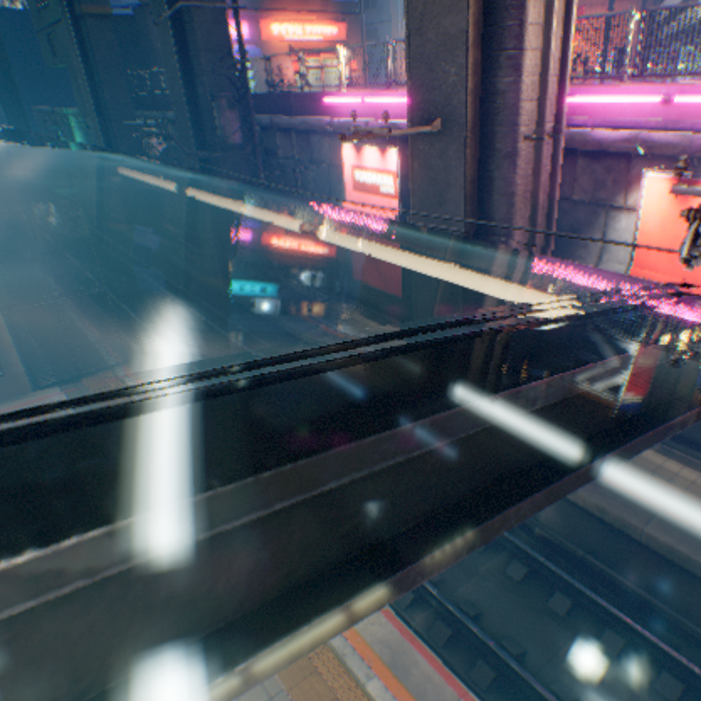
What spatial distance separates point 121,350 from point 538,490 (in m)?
17.3

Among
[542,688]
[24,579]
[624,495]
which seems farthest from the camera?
[624,495]

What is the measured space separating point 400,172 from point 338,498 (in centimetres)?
1603

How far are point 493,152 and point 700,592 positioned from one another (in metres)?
8.65

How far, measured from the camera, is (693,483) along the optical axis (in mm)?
10034

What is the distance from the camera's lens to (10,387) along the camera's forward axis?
15328 mm

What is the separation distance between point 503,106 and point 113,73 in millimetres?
27427

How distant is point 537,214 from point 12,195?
60996mm

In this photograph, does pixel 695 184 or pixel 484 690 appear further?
pixel 695 184

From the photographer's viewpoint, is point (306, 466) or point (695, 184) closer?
point (306, 466)

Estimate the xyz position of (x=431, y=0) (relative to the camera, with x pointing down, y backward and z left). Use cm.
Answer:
(-623, -972, -149)

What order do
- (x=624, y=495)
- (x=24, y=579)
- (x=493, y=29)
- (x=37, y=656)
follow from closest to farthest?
(x=24, y=579), (x=37, y=656), (x=493, y=29), (x=624, y=495)

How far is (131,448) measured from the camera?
0.68 m

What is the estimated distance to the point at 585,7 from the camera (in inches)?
903

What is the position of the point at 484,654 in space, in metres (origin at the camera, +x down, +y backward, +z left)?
(5.11, -8.69, -2.28)

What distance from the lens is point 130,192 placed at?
3246 centimetres

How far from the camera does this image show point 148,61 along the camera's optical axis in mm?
35135

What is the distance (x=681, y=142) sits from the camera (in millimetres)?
9118

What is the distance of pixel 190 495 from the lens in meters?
0.59

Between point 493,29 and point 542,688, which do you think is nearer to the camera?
point 542,688

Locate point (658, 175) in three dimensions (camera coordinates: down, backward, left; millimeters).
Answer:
(-3098, -9177, -5493)

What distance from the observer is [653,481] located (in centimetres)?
1017

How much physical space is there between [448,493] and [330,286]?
812 inches
